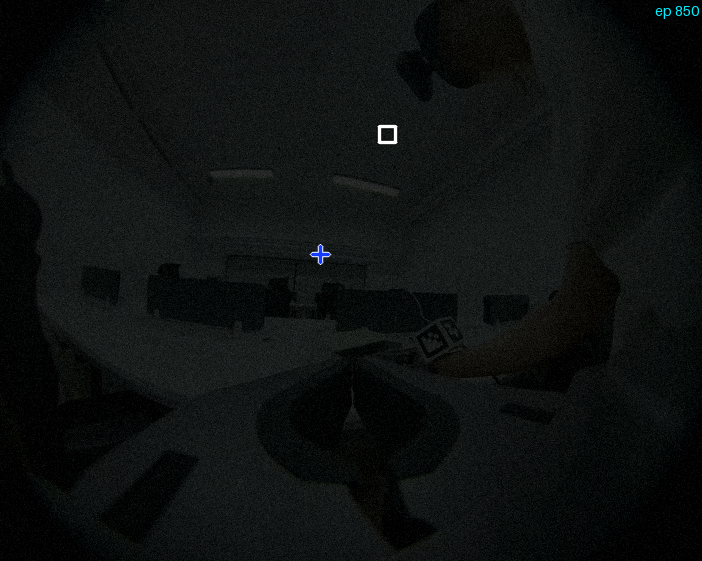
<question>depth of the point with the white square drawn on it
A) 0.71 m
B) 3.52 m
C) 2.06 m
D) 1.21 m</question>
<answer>C</answer>
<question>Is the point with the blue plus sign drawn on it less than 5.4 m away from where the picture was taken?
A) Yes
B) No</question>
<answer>A</answer>
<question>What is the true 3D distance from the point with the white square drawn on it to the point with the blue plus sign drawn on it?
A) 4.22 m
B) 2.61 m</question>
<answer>B</answer>
